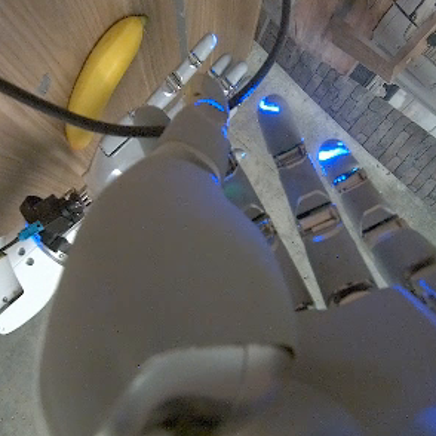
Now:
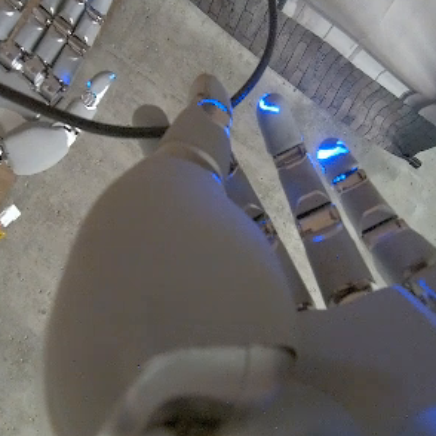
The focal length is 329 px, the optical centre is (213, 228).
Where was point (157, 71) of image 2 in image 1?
[255, 140]
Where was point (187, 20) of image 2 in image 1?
[290, 98]
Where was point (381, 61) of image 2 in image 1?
out of view
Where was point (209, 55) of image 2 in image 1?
[306, 131]
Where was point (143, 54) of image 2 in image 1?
[244, 123]
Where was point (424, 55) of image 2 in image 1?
out of view
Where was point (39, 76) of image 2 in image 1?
hidden
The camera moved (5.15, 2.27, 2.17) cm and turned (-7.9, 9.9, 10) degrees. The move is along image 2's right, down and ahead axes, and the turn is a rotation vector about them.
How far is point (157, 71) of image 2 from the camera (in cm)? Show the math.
Match in image 1: (255, 140)
Lens distortion: small, but non-square pixels can throw off triangulation
Depth by eye ~ 80.8 cm
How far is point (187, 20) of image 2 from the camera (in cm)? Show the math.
Match in image 1: (290, 98)
Lens distortion: small, but non-square pixels can throw off triangulation
Depth by eye ~ 82.5 cm
